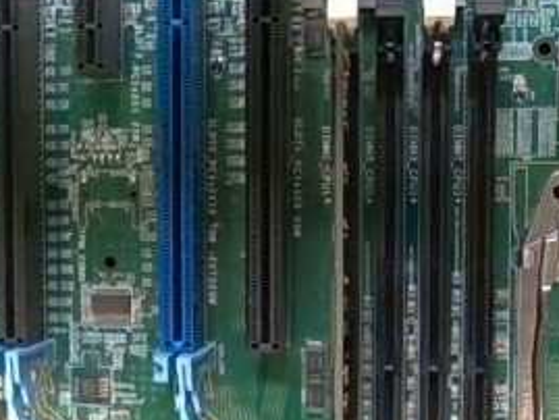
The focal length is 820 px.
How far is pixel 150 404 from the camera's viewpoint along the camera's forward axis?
199mm

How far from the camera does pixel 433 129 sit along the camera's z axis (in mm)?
187

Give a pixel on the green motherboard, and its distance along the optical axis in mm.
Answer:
(117, 263), 201 mm

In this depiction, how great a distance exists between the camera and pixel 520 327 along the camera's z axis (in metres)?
0.187

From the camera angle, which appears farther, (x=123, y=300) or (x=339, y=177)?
(x=123, y=300)

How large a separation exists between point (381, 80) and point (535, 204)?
0.149ft

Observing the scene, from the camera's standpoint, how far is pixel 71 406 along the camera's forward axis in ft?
0.662

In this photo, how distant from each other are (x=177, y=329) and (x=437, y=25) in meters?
0.089

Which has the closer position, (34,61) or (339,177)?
(339,177)

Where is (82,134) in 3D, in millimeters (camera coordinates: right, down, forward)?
(-48, -18, 202)

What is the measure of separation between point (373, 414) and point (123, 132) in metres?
0.091

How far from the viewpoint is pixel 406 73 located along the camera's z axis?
0.189 m

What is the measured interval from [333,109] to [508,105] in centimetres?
4.2

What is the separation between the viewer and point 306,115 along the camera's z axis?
0.639ft

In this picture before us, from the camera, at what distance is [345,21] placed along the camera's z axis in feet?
0.576

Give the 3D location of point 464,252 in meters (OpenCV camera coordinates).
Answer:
(0.043, 0.010, 0.188)

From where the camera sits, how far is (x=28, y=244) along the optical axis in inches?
7.82
